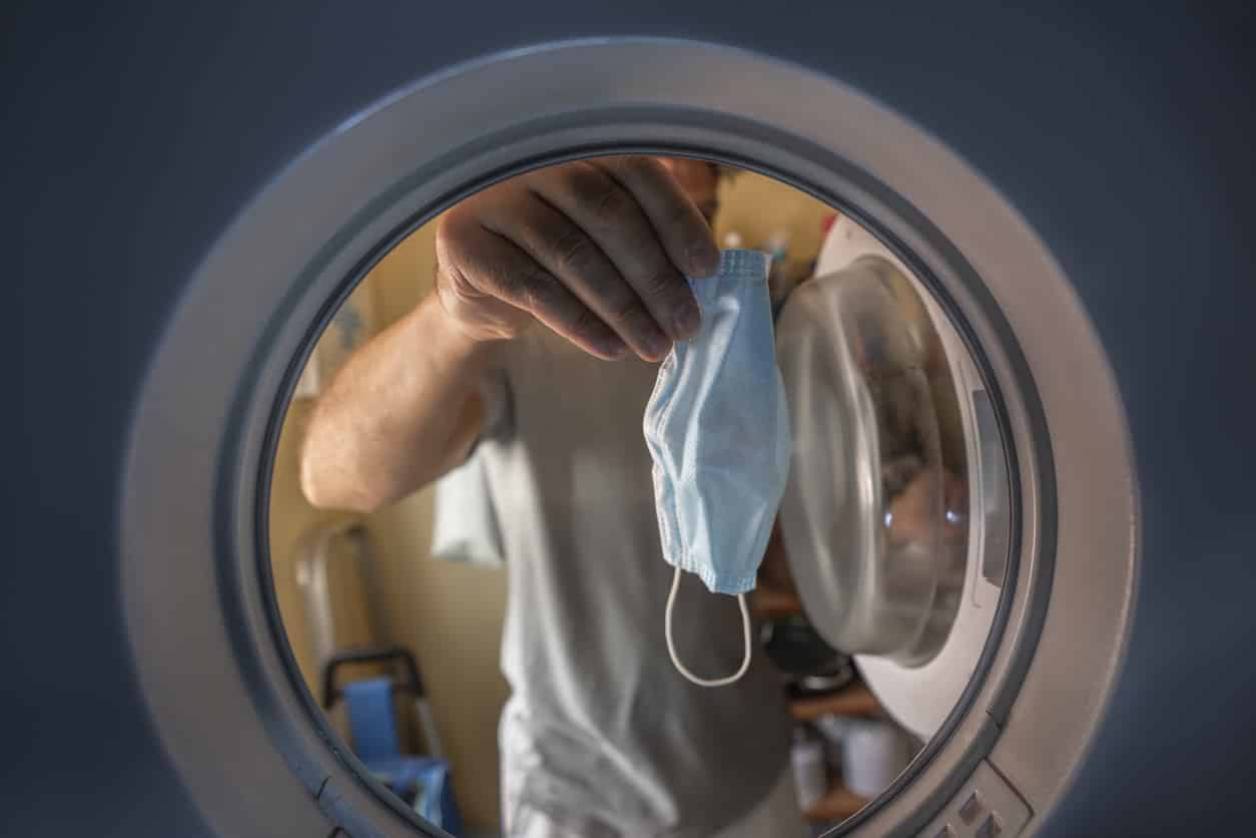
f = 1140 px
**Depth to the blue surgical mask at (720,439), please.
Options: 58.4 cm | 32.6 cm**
58.4 cm

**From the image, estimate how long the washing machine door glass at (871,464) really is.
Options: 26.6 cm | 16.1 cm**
26.6 cm

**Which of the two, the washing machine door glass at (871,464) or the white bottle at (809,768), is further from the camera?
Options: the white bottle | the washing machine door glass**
the white bottle

